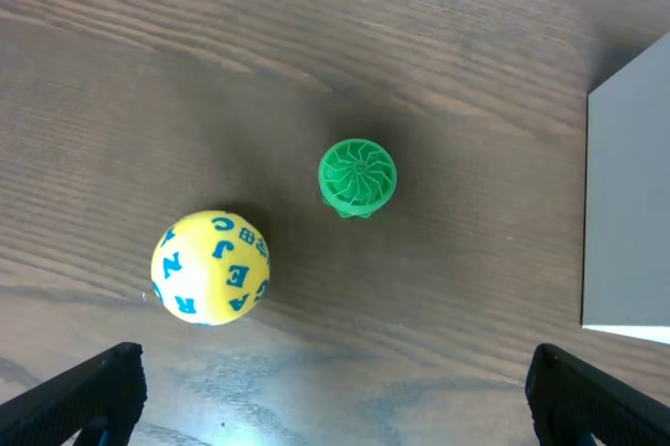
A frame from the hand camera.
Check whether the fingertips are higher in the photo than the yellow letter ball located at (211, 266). no
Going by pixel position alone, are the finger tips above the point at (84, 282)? no
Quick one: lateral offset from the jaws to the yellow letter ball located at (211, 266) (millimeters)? 60 left
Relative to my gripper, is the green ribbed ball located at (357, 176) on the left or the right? right
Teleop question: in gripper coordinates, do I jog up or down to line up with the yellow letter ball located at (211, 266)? down
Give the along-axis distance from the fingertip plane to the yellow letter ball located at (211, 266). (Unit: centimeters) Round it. 10
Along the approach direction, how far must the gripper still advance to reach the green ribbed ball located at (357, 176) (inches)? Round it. 7
